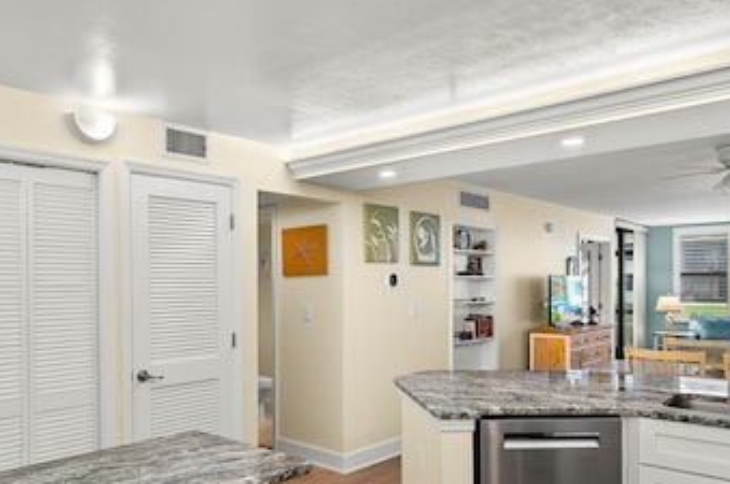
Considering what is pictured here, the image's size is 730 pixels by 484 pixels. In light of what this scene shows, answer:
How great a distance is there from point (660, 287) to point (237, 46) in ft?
31.7

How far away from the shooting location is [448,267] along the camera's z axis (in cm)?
589

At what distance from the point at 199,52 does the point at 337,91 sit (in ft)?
2.74

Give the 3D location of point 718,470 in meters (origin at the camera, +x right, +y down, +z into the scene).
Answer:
(1.31, 0.87, 2.51)

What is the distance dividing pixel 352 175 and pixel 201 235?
113cm

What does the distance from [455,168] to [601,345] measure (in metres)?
4.61

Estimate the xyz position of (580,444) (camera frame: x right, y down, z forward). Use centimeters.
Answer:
(87, 84, 265)

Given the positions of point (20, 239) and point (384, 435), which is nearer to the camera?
point (20, 239)

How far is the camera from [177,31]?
2393mm

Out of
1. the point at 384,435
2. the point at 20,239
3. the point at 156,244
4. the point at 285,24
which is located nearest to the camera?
the point at 285,24

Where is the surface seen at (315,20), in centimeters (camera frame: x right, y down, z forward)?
(-20, -83, 238)

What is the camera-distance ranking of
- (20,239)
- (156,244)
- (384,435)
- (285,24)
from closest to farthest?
(285,24) < (20,239) < (156,244) < (384,435)

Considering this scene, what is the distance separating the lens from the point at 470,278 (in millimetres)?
6470

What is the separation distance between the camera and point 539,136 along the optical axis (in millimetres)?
3422

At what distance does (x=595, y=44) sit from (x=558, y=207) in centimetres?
534

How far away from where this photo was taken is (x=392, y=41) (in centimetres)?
265

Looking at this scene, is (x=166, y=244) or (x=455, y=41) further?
(x=166, y=244)

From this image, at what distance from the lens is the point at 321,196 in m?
4.65

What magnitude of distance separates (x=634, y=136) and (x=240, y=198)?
7.38 feet

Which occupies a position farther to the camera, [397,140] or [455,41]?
[397,140]

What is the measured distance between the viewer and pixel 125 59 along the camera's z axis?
263 cm

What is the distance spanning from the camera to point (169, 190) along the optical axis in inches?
140

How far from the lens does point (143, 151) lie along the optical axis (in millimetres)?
3459
